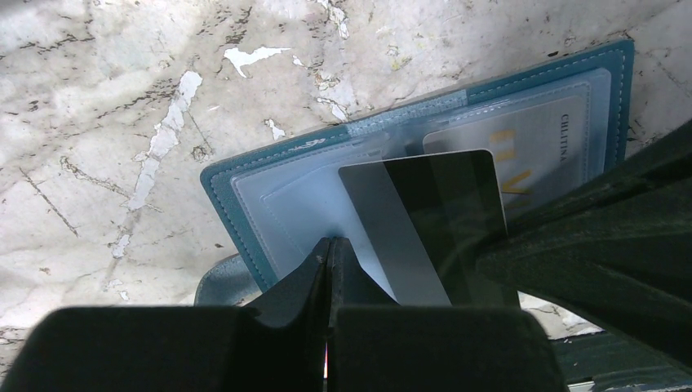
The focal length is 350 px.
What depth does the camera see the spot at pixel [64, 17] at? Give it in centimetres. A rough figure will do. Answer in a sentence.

It's roughly 11 cm from the lens.

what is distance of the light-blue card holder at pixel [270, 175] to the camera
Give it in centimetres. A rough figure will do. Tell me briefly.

Close to 13 cm.

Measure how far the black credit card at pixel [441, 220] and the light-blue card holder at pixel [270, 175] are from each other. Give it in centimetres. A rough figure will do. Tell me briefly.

Estimated: 7 cm.

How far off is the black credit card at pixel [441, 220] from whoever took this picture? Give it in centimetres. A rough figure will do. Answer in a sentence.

Its depth is about 14 cm.

